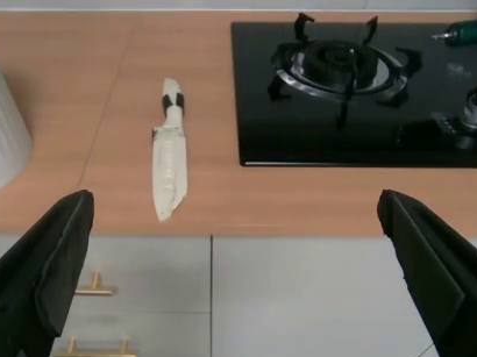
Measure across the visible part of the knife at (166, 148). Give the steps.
True size ≈ 4.2 cm
Opposite edges: (153, 149), (185, 148)
Size in pixels = √((185 - 153)² + (149 - 148)²) = 32 px
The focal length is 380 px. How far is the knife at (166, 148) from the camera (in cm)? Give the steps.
Distance = focal length · true size / size in pixels = 380 · 4.2 / 32 = 49.9 cm
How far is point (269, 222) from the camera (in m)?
0.436
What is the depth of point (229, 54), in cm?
68.1
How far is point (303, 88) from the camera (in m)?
0.602
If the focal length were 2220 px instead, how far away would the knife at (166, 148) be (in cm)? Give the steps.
Distance = focal length · true size / size in pixels = 2220 · 4.2 / 32 = 291.4 cm
